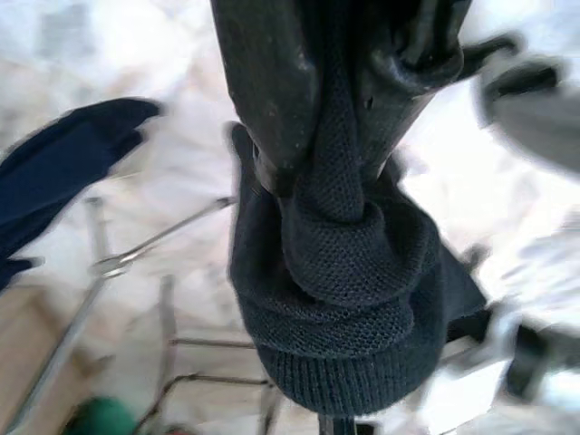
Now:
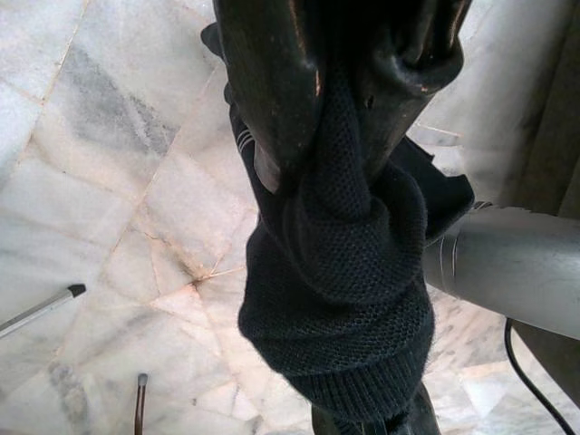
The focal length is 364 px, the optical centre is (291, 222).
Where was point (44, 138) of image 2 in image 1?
[203, 68]
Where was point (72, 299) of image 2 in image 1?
[223, 210]
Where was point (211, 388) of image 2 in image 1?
hidden
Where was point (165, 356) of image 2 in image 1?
hidden
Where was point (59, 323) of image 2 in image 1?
[213, 230]
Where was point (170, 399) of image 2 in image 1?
hidden
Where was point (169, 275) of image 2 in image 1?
hidden
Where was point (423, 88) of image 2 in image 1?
on the gripper
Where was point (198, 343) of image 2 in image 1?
hidden
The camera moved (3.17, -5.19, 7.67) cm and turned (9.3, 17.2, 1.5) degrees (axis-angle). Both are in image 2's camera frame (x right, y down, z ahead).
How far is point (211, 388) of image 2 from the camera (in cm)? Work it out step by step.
In image 1: hidden, so can't triangulate
Estimated depth ≈ 114.6 cm
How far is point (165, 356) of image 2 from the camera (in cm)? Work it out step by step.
In image 1: hidden, so can't triangulate
Estimated depth ≈ 105.2 cm
